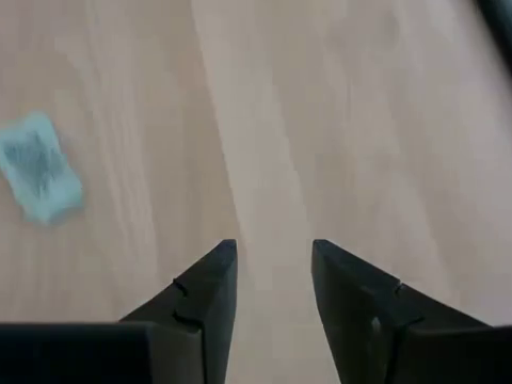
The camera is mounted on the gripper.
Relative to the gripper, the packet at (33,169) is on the left.
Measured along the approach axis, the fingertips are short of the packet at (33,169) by 69 millimeters.
